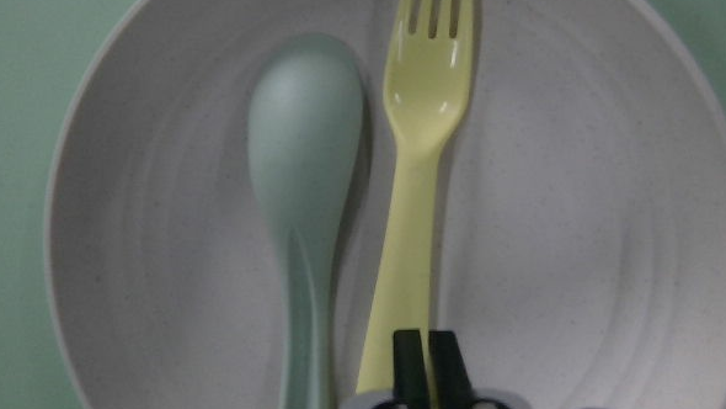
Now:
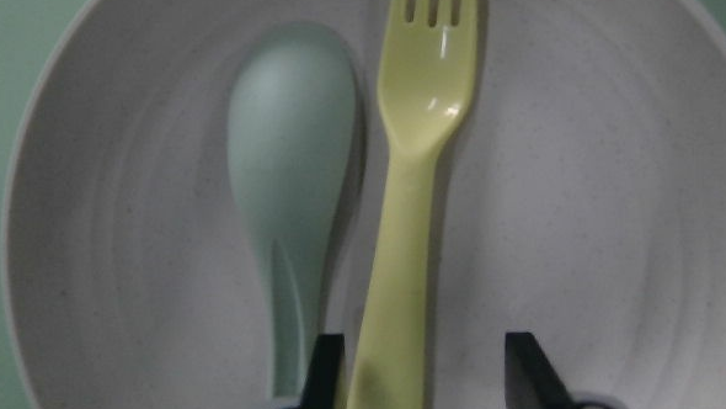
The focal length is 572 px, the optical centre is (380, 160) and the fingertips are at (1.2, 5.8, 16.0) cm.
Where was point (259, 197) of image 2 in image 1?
[277, 190]
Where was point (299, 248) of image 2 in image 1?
[313, 236]
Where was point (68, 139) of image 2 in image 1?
[103, 140]
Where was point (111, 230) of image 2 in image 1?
[140, 222]
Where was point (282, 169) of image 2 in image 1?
[298, 165]
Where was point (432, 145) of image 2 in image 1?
[435, 144]
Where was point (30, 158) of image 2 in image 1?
[70, 157]
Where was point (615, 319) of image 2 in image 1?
[595, 298]
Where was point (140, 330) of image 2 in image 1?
[167, 313]
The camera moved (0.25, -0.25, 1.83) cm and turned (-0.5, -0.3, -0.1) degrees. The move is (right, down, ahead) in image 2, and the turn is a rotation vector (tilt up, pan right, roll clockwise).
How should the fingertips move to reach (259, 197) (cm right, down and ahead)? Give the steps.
In image 1: (277, 190)
Lens distortion: small
Without the rotation = (277, 190) rotated by (0.5, 0.3, 0.1) degrees = (280, 185)
Parallax in x = 280 - 259 = 21 px
Pixels from centre = 280 - 380 = -100 px
Depth = (focal length · move right - pixels from centre · move ahead) / parallax = (572 · 0.25 - (-100) · 1.83) / 21 = (143 - (-183)) / 21 = 326 / 21 = 15.5 cm
Right of the camera = (x - centre x) · depth / focal length = (259 - 380) · 15.5 / 572 = -3.3 cm
Down from the camera = (y - centre y) · depth / focal length = (197 - 160) · 15.5 / 572 = 1.0 cm
Offset = (right, down, depth) - fingertips = (-3.3, 1.0, 15.5) - (1.2, 5.8, 16.0) = (-4.5, -4.8, -0.5) cm
Between the fingers? no
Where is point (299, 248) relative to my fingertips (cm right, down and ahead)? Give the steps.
In image 1: (313, 236)
Lens distortion: small
Without the rotation = (313, 236) rotated by (0.5, 0.3, 0.1) degrees = (316, 231)
Parallax in x = 316 - 299 = 17 px
Pixels from centre = 316 - 380 = -64 px
Depth = (focal length · move right - pixels from centre · move ahead) / parallax = (572 · 0.25 - (-64) · 1.83) / 17 = (143 - (-117.12)) / 17 = 260.12 / 17 = 15.3 cm
Right of the camera = (x - centre x) · depth / focal length = (299 - 380) · 15.3 / 572 = -2.2 cm
Down from the camera = (y - centre y) · depth / focal length = (248 - 160) · 15.3 / 572 = 2.4 cm
Offset = (right, down, depth) - fingertips = (-2.2, 2.4, 15.3) - (1.2, 5.8, 16.0) = (-3.4, -3.4, -0.7) cm
Between the fingers? no
